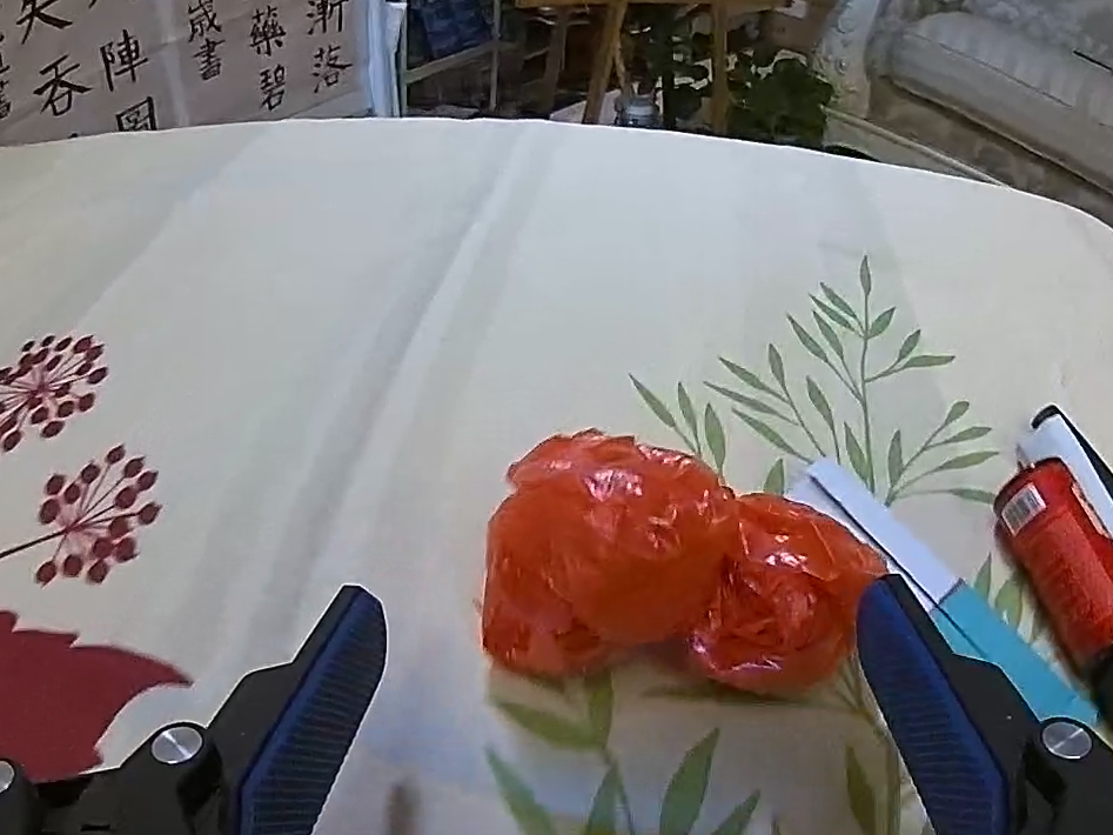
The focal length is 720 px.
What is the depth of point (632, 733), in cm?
12.7
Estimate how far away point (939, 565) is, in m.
0.149
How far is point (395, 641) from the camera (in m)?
0.136
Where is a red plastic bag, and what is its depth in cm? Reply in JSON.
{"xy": [776, 628], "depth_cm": 11.3}
